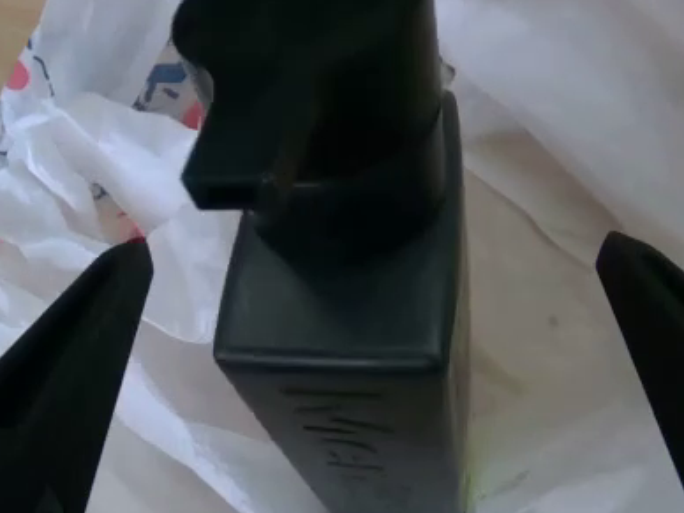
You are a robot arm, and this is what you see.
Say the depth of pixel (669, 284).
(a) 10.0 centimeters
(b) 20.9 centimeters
(a) 10.0 centimeters
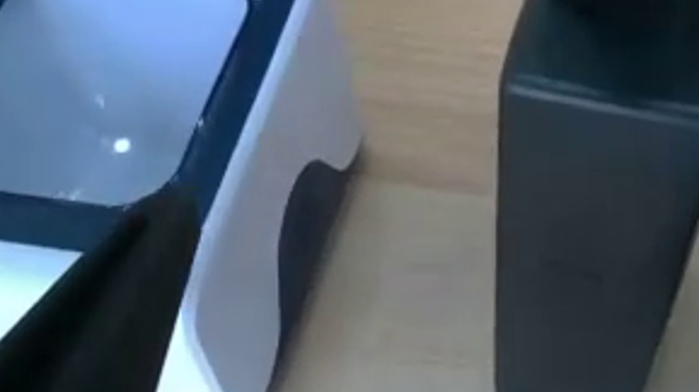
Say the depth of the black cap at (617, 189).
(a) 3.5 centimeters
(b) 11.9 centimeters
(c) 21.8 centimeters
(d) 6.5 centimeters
(b) 11.9 centimeters
